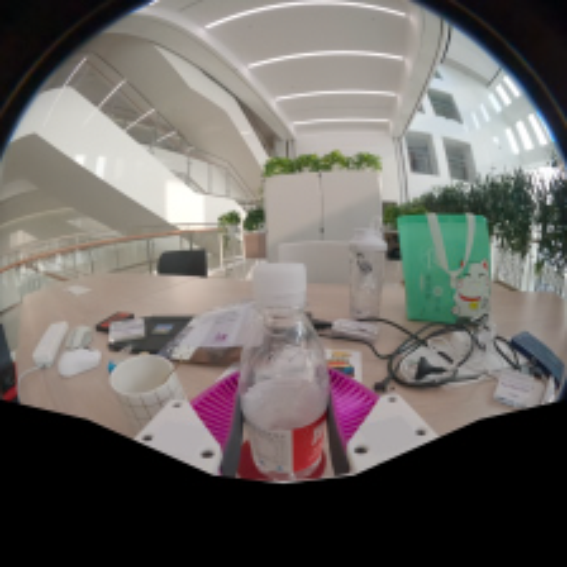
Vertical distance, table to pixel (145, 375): 0.05 m
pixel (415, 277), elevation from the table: 0.10 m
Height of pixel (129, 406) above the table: 0.06 m
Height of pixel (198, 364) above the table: 0.00 m
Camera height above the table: 0.21 m
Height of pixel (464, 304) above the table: 0.06 m
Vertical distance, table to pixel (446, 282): 0.10 m
